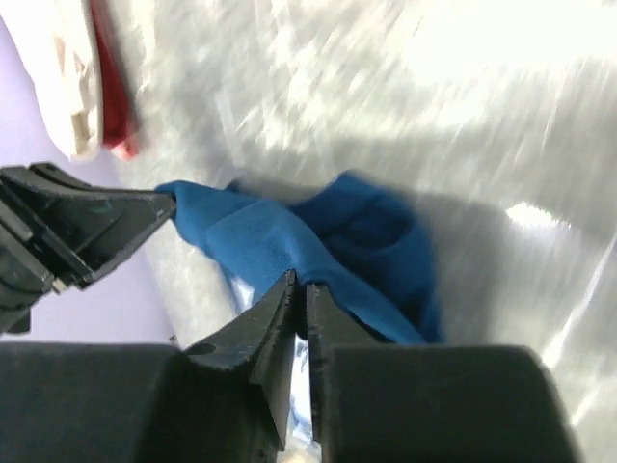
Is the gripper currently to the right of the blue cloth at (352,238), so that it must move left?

No.

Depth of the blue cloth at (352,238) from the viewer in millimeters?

213 millimetres.

